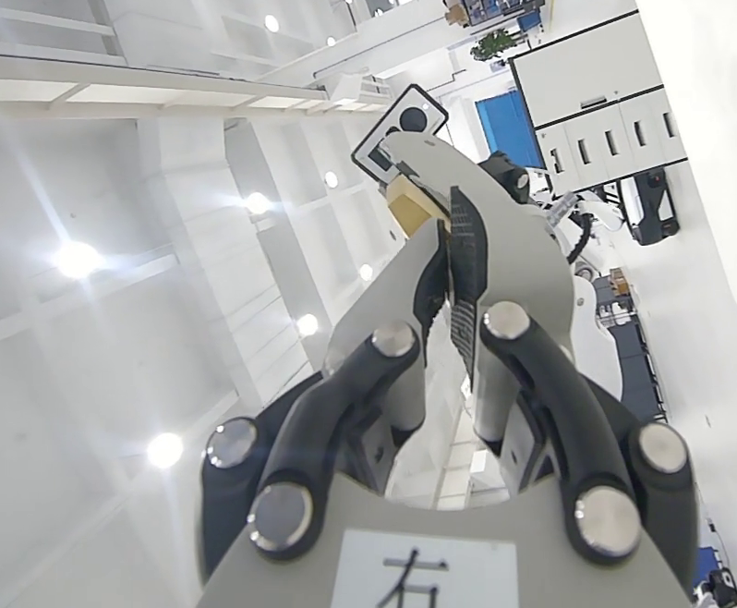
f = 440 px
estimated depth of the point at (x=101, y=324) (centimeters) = 307.2
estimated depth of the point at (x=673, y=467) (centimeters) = 6.6
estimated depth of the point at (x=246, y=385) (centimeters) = 387.3
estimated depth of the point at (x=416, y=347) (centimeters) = 8.6
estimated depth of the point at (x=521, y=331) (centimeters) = 8.3
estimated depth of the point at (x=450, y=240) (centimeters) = 11.8
